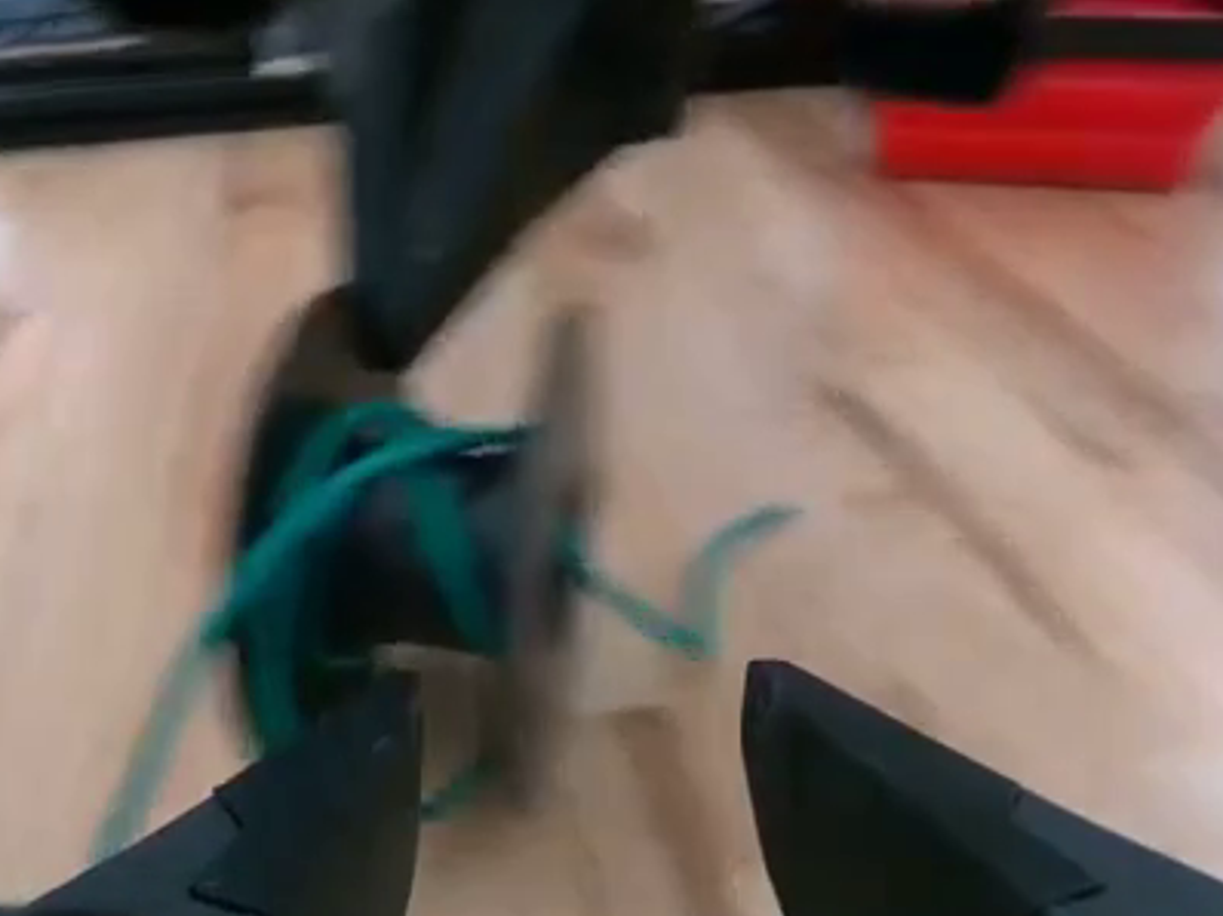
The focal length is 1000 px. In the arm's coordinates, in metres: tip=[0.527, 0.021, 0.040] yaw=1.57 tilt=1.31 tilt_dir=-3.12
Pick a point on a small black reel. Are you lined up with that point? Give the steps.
Small black reel: pixel (526, 481)
Spot straight below the gripper: (599, 910)
Error right in the image ≈ -0.006 m
Error up in the image ≈ 0.032 m
Image right, in the arm's axes = (cos(yaw), sin(yaw)) = (cos(1.57), sin(1.57)) = (0.001, 1.000)
Image up, in the arm's axes = (-sin(yaw), cos(yaw)) = (-1.000, 0.001)
Move = error right · image right + error up · image up = -0.006 · (0.001, 1.000) + 0.032 · (-1.000, 0.001) = (-0.032, -0.006) m
Target = tip + move = (0.527, 0.021) + (-0.032, -0.006) = (0.495, 0.015) m
Distance to move = √((-0.032)² + (-0.006)²) = 0.033 m
Lined up (within 0.02 m)? 0.033 ≥ 0.02, so no
